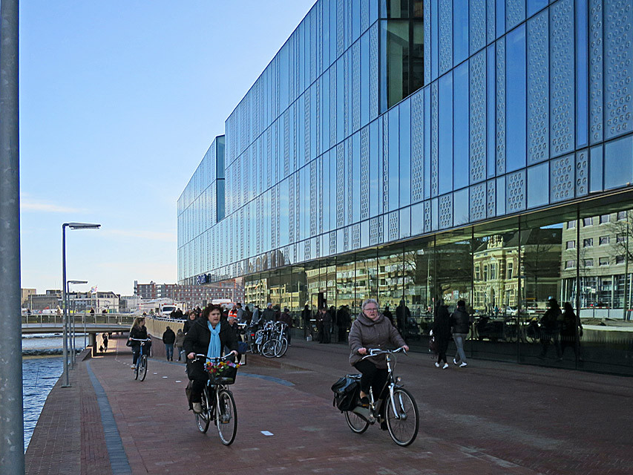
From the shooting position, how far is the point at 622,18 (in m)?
15.4

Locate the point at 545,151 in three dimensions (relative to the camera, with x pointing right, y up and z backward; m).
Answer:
(5.39, 2.03, -17.80)

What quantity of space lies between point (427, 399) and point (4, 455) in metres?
8.97

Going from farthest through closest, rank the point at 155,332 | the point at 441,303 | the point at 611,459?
the point at 155,332 → the point at 441,303 → the point at 611,459

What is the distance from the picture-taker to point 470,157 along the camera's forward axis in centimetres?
2137

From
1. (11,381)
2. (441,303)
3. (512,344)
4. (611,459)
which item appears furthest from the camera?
(441,303)

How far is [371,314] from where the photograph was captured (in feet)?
29.5

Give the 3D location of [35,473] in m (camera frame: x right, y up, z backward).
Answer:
(-2.81, -2.37, -7.62)

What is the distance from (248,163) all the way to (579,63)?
35263 mm

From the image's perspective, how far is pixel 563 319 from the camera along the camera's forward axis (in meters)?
18.9

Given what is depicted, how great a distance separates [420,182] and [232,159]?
3283 cm

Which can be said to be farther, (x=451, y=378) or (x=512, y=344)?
(x=512, y=344)

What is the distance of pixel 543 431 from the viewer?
31.6ft

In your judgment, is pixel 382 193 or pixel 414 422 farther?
pixel 382 193

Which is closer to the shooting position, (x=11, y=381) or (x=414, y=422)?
(x=11, y=381)

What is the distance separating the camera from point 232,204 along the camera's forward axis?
5543 cm

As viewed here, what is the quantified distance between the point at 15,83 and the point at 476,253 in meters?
19.6

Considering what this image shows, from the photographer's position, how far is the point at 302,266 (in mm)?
41066

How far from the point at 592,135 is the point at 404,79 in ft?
41.2

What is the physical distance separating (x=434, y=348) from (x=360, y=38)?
599 inches

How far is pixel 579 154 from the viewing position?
16568 mm

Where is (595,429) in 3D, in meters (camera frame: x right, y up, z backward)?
(3.58, -2.46, -9.72)

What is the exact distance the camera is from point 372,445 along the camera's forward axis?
8.70m
